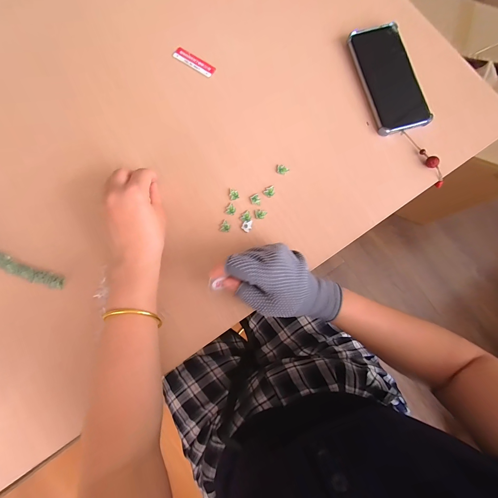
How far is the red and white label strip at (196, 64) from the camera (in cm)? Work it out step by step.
Opposite edges: (174, 51), (213, 74)
Real size ≈ 7.0 cm
Size in pixels = √((213 − 174)² + (74 − 51)²) = 45 px
Focal length ≈ 270 px
Distance from the camera = focal length × real size ÷ size in pixels = 270 × 7.0 ÷ 45 = 42.0 cm
